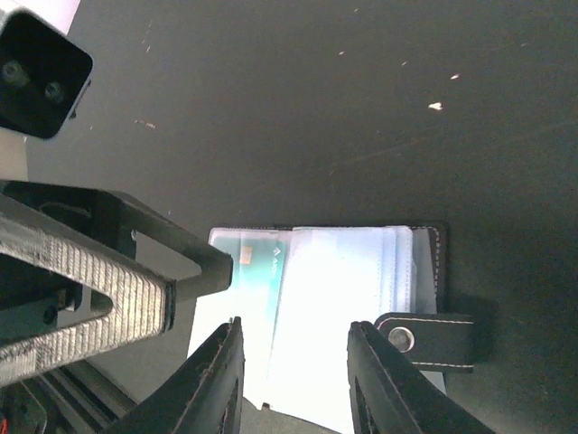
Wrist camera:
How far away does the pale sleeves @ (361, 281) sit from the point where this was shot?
17.0 centimeters.
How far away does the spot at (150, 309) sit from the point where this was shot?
9.8 centimeters.
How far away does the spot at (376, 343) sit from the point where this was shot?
7.5 centimeters.
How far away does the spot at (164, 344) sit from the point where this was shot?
25.3 centimeters.
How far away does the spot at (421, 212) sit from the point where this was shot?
17.5 centimeters.
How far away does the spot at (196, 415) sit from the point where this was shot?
5.6 centimeters.
